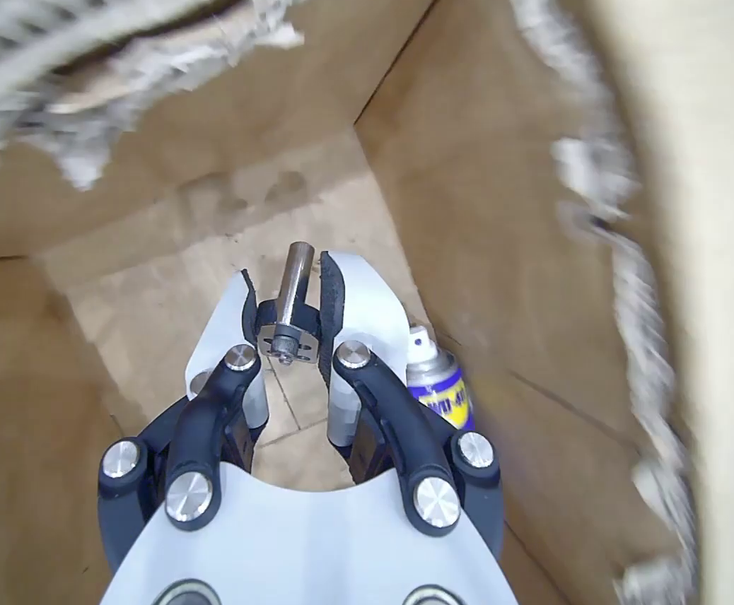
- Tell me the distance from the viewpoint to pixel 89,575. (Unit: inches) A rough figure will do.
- about 6 inches
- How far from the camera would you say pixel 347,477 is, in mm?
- about 252 millimetres
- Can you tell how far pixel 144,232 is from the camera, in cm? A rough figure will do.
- about 19 centimetres
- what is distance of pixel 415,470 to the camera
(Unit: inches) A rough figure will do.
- about 3 inches
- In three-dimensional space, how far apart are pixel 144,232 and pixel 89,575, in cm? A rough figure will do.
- about 18 centimetres
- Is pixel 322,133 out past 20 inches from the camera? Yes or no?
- no
